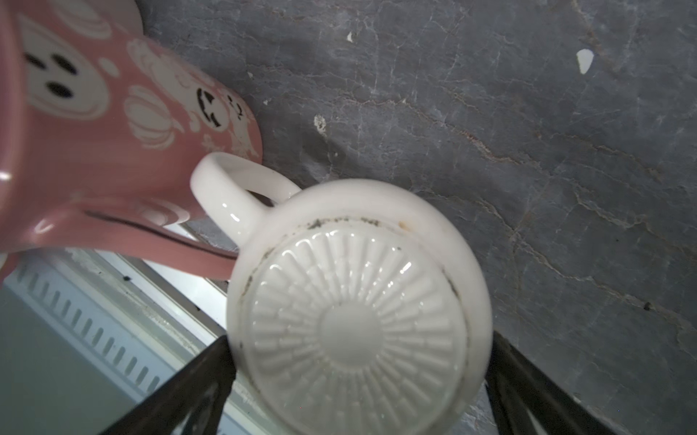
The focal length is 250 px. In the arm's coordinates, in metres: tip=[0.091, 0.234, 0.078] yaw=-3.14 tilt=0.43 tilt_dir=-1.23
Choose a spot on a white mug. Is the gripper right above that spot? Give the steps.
White mug: at (355, 312)
Where the gripper would land: (355, 349)
Error right in the picture ~ 0.002 m
Error up in the picture ~ 0.021 m
Picture right, in the arm's axes = (cos(yaw), sin(yaw)) = (cos(-3.14), sin(-3.14)) = (-1.000, -0.002)
Picture up, in the arm's axes = (-sin(yaw), cos(yaw)) = (0.002, -1.000)
Move = error right * picture right + error up * picture up = 0.002 * (-1.000, -0.002) + 0.021 * (0.002, -1.000) = (-0.002, -0.021) m
Target = tip + move = (0.091, 0.234) + (-0.002, -0.021) = (0.089, 0.213) m
Length of the move = sqrt((-0.002)**2 + (-0.021)**2) = 0.021 m
Lined up (within 0.02 m)? 0.021 >= 0.02, so no
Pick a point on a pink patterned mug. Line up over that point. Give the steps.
Pink patterned mug: at (94, 124)
Where the gripper would land: (355, 349)
Error right in the picture ~ -0.072 m
Error up in the picture ~ 0.075 m
Picture right, in the arm's axes = (cos(yaw), sin(yaw)) = (cos(-3.14), sin(-3.14)) = (-1.000, -0.002)
Picture up, in the arm's axes = (-sin(yaw), cos(yaw)) = (0.002, -1.000)
Move = error right * picture right + error up * picture up = -0.072 * (-1.000, -0.002) + 0.075 * (0.002, -1.000) = (0.072, -0.075) m
Target = tip + move = (0.091, 0.234) + (0.072, -0.075) = (0.163, 0.159) m
Length of the move = sqrt(0.072**2 + (-0.075)**2) = 0.104 m
Lined up to begin with (within 0.02 m)? 0.104 >= 0.02, so no
